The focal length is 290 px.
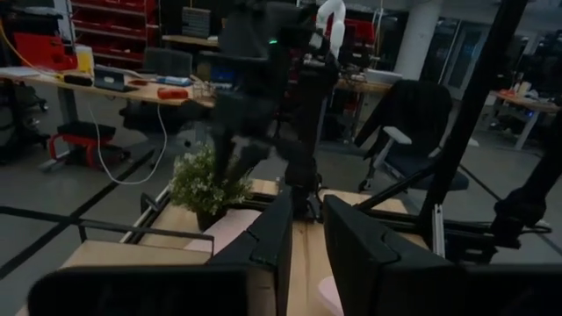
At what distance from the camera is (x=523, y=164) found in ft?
13.92

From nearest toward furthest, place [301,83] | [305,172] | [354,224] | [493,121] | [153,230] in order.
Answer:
[354,224] < [153,230] < [301,83] < [305,172] < [493,121]

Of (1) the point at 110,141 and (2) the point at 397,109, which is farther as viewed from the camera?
(1) the point at 110,141

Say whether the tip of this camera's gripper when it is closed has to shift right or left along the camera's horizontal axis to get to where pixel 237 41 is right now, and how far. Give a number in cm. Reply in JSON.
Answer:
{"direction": "left", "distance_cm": 6.1}

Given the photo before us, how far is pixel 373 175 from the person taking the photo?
2650 millimetres

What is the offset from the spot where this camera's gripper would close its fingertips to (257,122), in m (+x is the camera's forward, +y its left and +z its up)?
(0.255, 0.042, 0.068)

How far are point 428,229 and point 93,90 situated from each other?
233.3 centimetres

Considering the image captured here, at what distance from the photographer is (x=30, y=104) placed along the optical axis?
108.76 inches

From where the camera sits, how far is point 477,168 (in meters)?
3.85

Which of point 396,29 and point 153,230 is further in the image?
point 396,29

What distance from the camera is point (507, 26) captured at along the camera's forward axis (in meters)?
0.58

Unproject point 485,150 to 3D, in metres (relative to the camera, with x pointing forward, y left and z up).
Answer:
(4.655, -3.344, 0.173)

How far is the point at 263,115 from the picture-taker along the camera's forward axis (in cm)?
36.7

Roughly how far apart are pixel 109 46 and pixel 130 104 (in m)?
2.92

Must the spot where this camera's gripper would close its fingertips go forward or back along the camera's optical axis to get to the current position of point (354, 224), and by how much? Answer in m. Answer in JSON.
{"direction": "back", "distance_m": 0.031}

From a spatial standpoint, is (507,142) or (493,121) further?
(493,121)

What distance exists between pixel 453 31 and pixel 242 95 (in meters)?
5.97

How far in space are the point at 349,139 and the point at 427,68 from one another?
319.4cm

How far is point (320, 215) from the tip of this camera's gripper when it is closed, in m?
0.73

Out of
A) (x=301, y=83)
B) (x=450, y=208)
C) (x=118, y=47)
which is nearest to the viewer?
(x=301, y=83)

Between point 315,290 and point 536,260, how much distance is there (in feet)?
8.21

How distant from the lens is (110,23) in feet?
15.47

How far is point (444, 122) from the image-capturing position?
233.6 cm

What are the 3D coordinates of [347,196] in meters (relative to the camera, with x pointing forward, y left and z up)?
(0.980, -0.222, -0.121)

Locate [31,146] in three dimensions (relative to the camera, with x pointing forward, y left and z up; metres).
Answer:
(2.836, 2.534, 0.150)

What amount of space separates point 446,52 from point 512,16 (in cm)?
542.7

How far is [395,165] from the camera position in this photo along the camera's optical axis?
2186mm
